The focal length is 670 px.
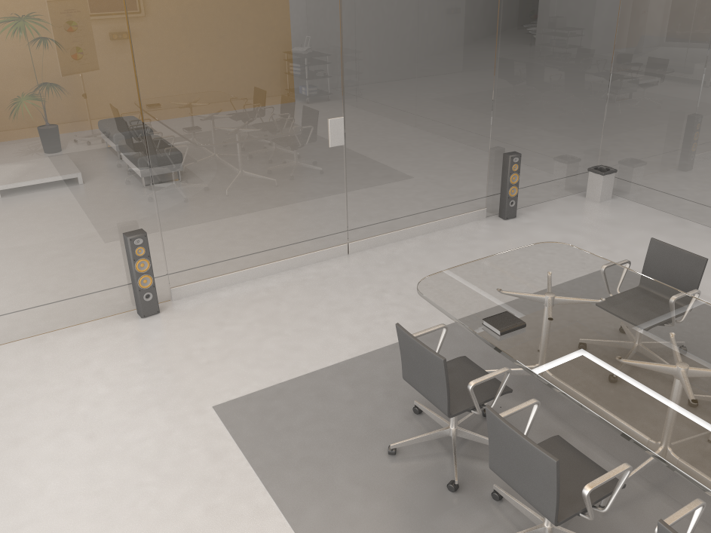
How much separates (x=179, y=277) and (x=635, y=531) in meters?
3.85

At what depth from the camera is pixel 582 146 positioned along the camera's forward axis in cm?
757

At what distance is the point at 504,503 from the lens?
3495 millimetres

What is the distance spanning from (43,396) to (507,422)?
10.3 feet

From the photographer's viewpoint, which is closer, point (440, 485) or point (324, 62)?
point (440, 485)

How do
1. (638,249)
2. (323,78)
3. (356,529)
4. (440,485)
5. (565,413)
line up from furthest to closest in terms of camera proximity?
(638,249) > (323,78) > (565,413) > (440,485) > (356,529)

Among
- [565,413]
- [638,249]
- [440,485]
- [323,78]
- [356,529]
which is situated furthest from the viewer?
[638,249]

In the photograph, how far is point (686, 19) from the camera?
6.49 m

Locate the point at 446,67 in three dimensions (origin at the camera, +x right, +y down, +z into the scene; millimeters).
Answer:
(850, -1854, 6204)

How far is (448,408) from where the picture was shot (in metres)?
3.46

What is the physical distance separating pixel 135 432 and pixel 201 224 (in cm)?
196

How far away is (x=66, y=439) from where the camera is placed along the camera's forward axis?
405 centimetres

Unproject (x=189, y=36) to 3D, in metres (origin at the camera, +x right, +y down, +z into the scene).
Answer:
(-1.22, -1.69, 4.92)

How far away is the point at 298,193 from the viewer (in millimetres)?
5882

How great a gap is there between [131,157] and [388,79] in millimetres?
2329

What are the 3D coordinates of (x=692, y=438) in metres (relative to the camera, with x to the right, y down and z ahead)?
(1.44, 0.73, 2.85)

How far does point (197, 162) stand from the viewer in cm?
530

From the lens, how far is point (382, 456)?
384cm

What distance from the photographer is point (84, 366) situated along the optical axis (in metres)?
4.76

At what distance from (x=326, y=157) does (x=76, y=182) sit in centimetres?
207

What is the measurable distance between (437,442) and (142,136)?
3092 millimetres

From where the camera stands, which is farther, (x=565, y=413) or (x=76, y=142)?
(x=76, y=142)

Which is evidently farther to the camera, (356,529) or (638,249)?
(638,249)
